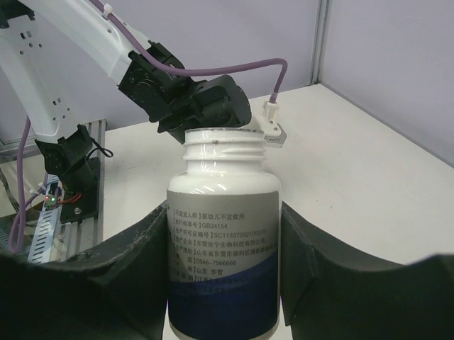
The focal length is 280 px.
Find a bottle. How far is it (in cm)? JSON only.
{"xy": [224, 203], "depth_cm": 9.9}
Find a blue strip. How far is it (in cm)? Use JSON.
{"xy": [234, 307], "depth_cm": 10.0}
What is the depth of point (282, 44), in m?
0.89
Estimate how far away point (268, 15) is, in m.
0.82
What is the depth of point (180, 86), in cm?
36.5
